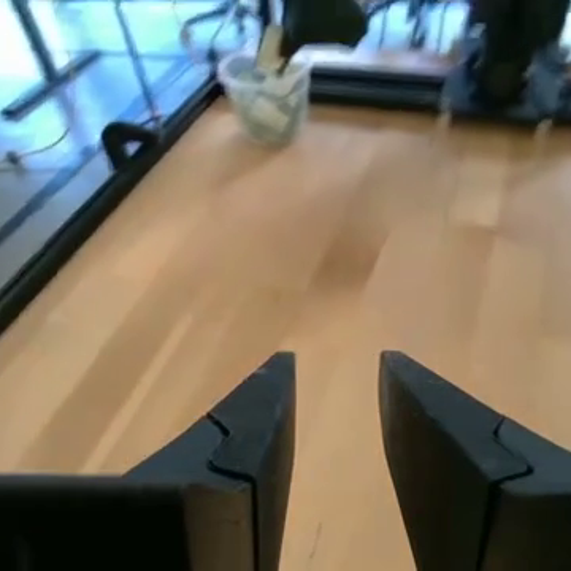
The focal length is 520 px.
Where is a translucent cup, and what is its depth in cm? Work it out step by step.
Location: (267, 95)
Endpoints: (228, 97), (309, 103)
Apparent span = √((309 - 228)² + (103 - 97)²) = 81 px
Actual span ≈ 9.2 cm
Distance from the camera = focal length · actual span / apparent span = 520 · 9.2 / 81 = 59.1 cm
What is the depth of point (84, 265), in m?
0.504
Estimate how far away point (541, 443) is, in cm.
6.7
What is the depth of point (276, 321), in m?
0.430
